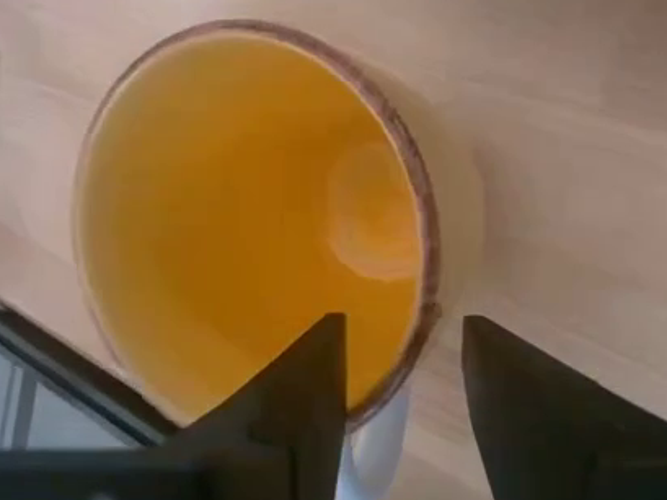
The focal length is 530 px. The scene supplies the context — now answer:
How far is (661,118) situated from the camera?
0.156 meters

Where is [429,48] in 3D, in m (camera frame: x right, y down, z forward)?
(0.035, -0.073, 0.188)

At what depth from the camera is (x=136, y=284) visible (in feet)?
0.453

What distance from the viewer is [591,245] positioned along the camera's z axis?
0.559ft

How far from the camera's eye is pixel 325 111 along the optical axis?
0.161 meters

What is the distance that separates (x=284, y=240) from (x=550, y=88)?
10.2 cm

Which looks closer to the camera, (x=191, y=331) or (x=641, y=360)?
(x=191, y=331)

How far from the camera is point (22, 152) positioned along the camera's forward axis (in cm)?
30.2

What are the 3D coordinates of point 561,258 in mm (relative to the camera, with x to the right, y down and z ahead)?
(78, 3, 175)

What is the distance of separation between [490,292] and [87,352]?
0.226 metres

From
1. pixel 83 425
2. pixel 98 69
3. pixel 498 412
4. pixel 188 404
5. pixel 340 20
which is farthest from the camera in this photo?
pixel 83 425

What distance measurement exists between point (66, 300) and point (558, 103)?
27.0 cm

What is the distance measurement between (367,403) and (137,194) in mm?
81

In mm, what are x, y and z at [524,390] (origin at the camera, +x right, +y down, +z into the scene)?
(27, 19, 72)

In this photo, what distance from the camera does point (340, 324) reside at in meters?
0.090

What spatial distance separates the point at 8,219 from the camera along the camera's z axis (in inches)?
12.41

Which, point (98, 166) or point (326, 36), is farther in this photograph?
point (326, 36)

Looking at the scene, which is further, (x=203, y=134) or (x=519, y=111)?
(x=519, y=111)

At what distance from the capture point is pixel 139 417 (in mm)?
279

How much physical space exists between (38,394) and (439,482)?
0.792 ft

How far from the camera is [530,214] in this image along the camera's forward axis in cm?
17.8

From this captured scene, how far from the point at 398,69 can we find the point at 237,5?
0.080 m

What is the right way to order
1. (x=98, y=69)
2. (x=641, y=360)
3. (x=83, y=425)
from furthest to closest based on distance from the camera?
1. (x=83, y=425)
2. (x=98, y=69)
3. (x=641, y=360)
